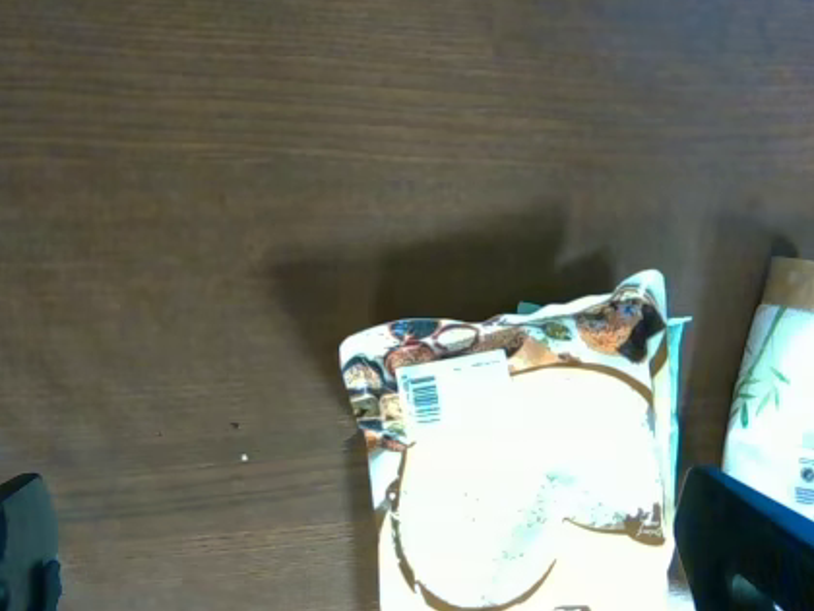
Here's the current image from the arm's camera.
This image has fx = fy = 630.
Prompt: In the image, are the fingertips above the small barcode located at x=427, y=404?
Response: No.

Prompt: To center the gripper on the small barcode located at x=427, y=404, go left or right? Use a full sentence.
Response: The small barcode located at x=427, y=404 lies to the gripper's right.

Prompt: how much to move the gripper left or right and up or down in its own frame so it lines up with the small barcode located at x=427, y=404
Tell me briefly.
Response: Go 27mm right and 99mm down.

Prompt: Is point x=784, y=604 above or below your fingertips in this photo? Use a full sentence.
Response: In the photo, point x=784, y=604 is below the fingertips.

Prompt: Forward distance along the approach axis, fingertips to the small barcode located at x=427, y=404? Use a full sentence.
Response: The along-axis distance from the fingertips to the small barcode located at x=427, y=404 works out to 158mm.

